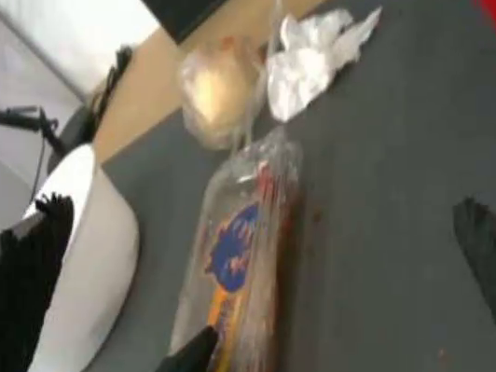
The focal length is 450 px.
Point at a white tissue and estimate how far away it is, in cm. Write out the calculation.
Location: (321, 43)
Opposite edges: (285, 17), (336, 71)
Apparent span = √((336 - 285)² + (71 - 17)²) = 74 px
Real span ≈ 7.3 cm
Distance = focal length × real span / apparent span = 450 × 7.3 / 74 = 44.4 cm
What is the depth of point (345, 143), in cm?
38.0
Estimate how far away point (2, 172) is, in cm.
140.3
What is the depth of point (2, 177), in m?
1.393
